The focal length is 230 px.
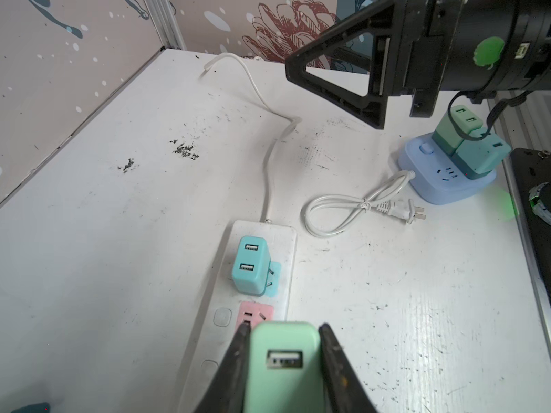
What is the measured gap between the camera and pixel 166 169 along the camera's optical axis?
375 millimetres

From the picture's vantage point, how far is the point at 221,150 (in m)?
0.39

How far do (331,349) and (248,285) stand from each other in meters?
0.14

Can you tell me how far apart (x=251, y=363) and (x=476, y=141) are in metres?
0.34

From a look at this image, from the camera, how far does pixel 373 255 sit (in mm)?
281

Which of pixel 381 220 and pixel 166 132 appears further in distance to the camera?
pixel 166 132

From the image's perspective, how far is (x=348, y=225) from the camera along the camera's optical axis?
295 mm

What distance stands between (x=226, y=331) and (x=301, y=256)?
11.4cm

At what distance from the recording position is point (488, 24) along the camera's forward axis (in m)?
0.13

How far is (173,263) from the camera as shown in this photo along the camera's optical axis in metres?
0.29

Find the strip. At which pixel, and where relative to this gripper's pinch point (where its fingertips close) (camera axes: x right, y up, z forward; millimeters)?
[278,235], offset (1, 17, 175)

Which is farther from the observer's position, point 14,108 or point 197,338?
point 14,108

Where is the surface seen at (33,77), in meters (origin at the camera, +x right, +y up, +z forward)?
(-0.405, 0.202, 0.399)

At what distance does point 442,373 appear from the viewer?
21.9 cm

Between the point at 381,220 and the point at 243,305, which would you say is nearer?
the point at 243,305

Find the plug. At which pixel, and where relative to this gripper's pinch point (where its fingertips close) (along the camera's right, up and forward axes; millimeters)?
(282,374), offset (0, -3, -17)

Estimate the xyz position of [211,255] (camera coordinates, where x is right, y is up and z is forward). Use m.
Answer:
(-0.080, -0.058, 0.297)

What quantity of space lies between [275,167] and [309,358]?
0.30m

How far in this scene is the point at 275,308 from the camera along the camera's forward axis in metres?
0.23
